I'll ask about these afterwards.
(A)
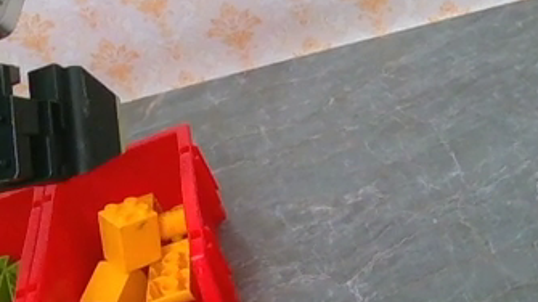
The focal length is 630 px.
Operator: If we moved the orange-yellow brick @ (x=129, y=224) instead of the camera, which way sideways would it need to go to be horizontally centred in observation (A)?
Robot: right
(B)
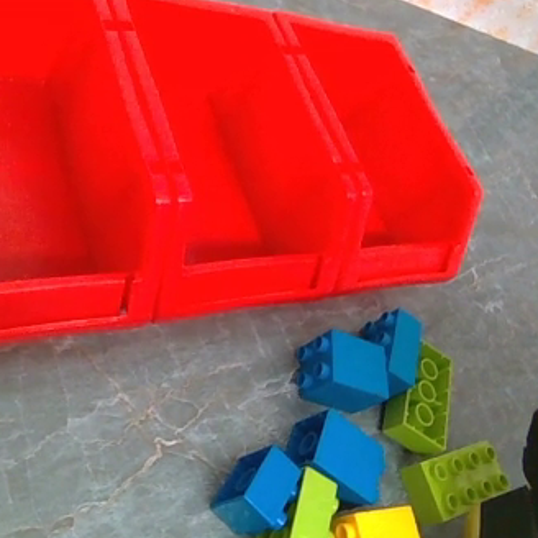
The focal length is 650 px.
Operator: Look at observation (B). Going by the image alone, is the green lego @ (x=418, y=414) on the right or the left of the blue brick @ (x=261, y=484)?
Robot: right
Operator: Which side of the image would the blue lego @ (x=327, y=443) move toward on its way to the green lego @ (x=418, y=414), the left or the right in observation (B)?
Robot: right
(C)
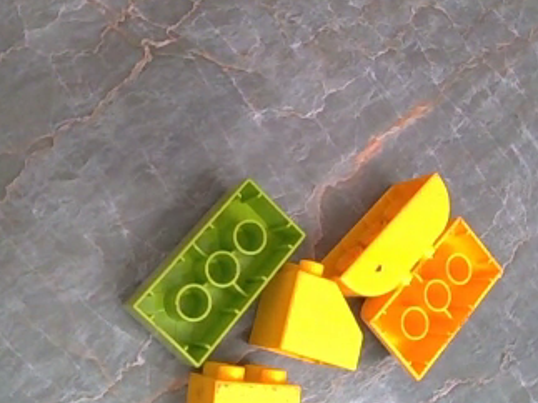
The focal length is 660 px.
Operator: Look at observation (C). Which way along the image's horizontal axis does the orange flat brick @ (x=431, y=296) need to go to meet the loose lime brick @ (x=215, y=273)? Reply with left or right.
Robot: left
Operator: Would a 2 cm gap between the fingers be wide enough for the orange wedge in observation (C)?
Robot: nope
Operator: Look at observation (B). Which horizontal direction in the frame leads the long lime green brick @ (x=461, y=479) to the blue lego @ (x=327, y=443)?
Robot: left
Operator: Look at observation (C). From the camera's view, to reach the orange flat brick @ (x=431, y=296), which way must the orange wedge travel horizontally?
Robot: right
